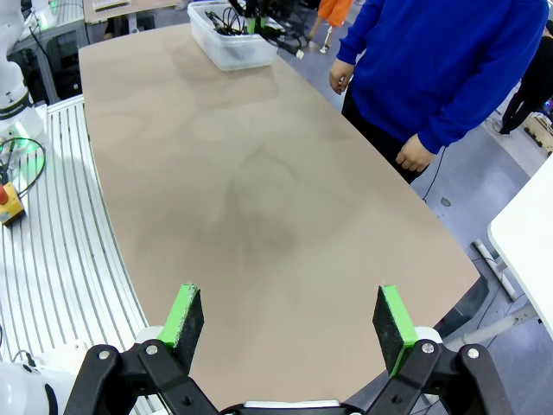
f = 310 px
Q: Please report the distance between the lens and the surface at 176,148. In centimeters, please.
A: 61.2 cm
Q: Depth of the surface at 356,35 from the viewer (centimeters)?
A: 88.2 cm
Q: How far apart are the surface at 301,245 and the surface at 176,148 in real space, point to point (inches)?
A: 12.8 in
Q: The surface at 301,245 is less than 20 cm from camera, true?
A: No
